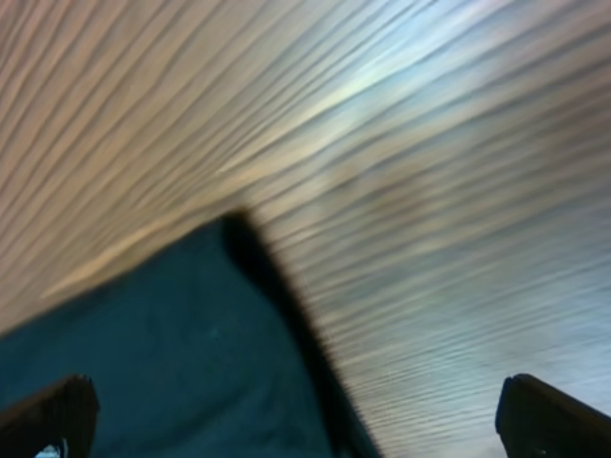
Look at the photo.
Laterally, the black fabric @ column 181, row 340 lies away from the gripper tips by seven centimetres to the left.
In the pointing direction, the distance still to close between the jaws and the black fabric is twelve centimetres.
